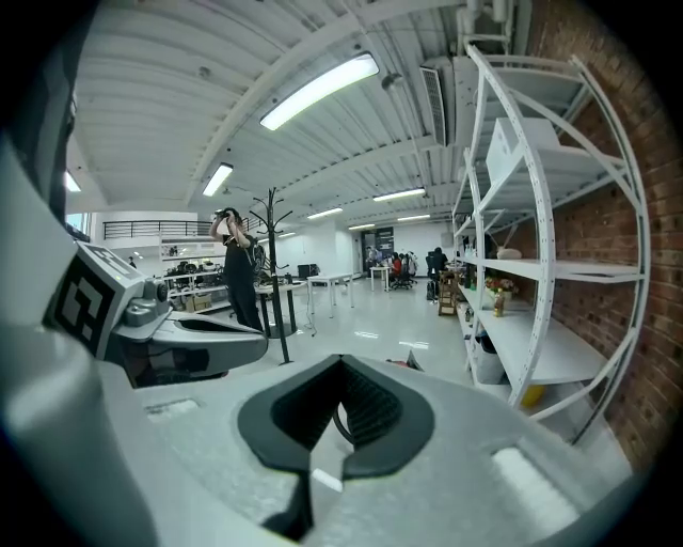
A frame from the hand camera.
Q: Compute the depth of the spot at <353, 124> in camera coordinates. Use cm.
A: 163.4 cm
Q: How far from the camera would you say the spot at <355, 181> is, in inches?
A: 127.7 in
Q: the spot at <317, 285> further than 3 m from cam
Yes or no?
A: Yes
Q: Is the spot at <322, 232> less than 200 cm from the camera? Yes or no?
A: No
